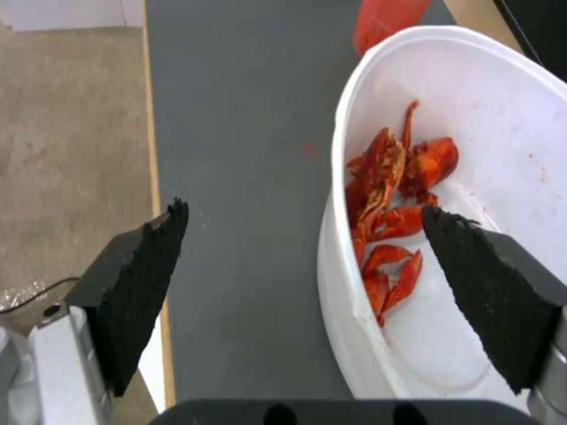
Question: At what distance from the camera does point x=347, y=350 appear? Roughly is fine.
Answer: It's roughly 0.16 metres from the lens.

Question: how far apart point x=508, y=287 and point x=176, y=168
Roughly is fine.
Answer: Best guess: 0.21 metres.

Question: How far away does point x=462, y=373 sit from the point where this was shot? Roughly is fine.
Answer: That's 0.21 metres.

Question: For my depth test, please say which of point x=85, y=79 and point x=508, y=287 is the farther object.
Answer: Point x=85, y=79 is further.

Question: In terms of depth, which comes first from the camera: point x=176, y=168 or point x=141, y=133?
Answer: Closer: point x=176, y=168

Question: I need to know: is point x=332, y=365 over 0.26 metres from the camera? Write 1 for yes and 0 for no.
Answer: 0

